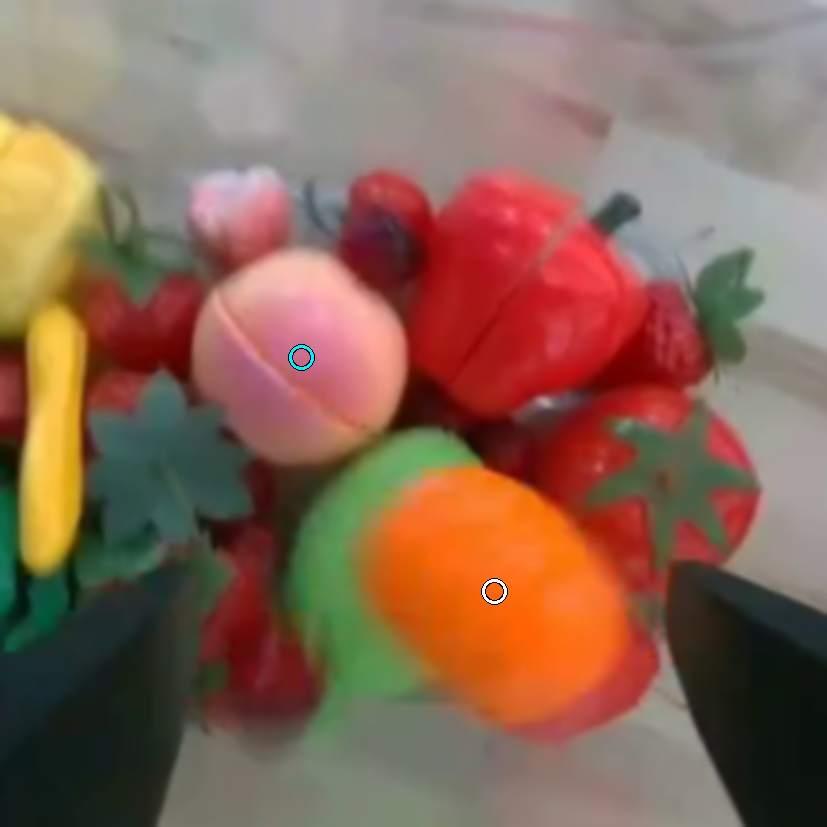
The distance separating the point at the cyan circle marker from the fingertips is 10.2cm.
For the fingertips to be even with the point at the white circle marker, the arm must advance 5.8cm.
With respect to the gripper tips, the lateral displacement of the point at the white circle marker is 1.4cm right.
